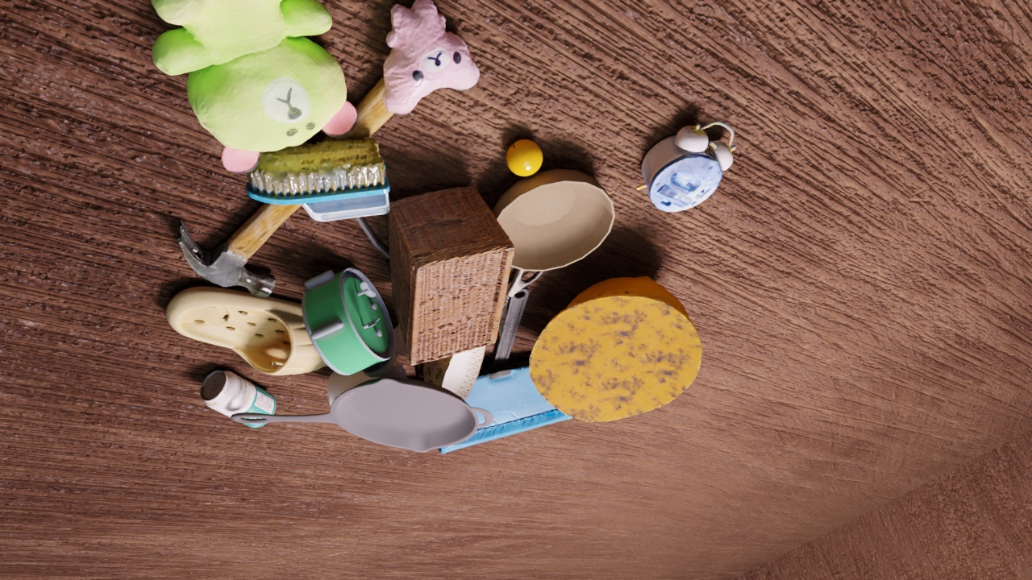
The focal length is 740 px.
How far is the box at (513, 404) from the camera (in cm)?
117.5
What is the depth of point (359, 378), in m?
1.01
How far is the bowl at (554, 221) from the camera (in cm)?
89.0
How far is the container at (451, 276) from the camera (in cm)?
87.4
